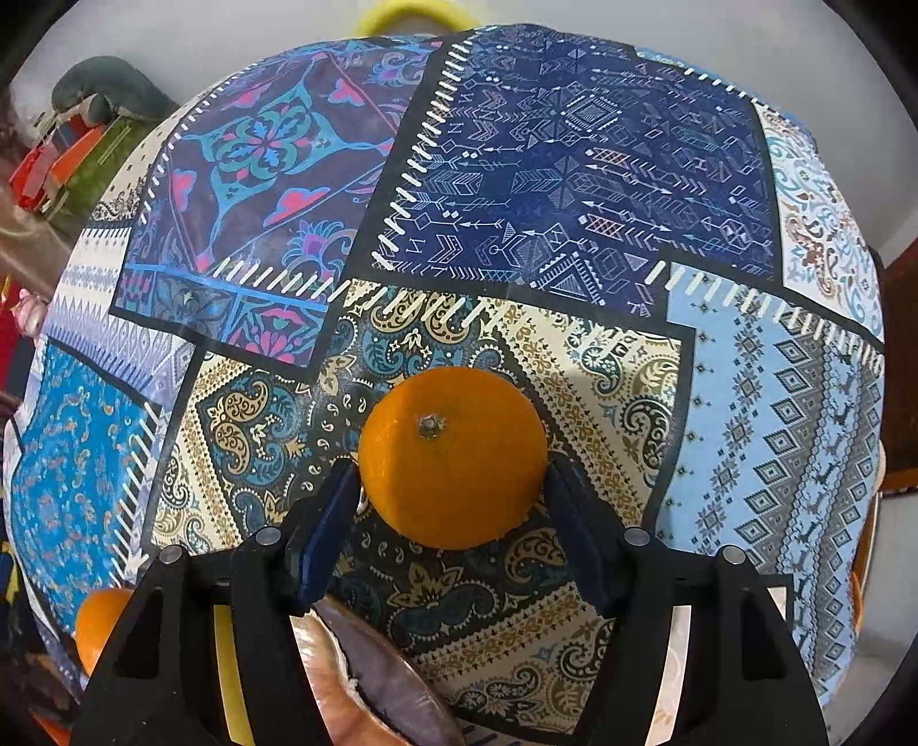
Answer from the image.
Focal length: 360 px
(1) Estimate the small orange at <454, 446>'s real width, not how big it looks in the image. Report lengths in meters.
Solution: 0.059
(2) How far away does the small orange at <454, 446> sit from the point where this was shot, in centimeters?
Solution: 10.0
